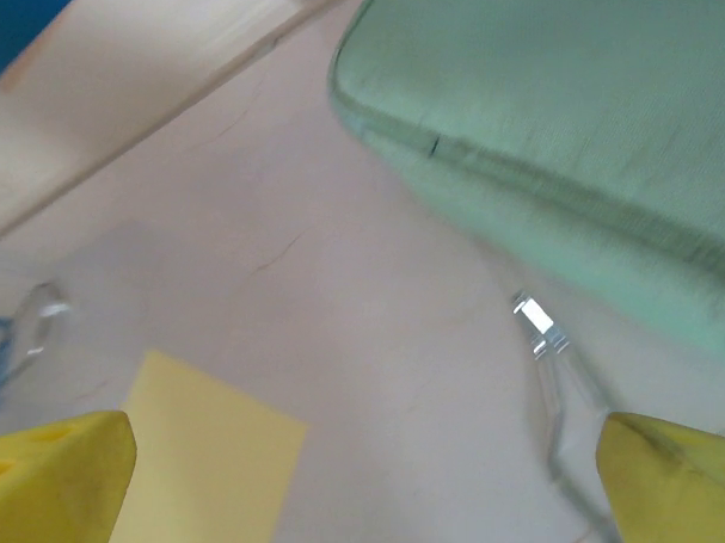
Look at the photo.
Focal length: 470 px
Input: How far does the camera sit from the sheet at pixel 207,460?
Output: 32.4 cm
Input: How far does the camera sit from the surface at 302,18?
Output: 43.7 cm
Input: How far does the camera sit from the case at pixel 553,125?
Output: 15.1 cm
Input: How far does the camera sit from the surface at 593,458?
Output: 19.6 cm
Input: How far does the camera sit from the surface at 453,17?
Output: 19.1 cm
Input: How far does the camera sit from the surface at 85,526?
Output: 8.0 cm
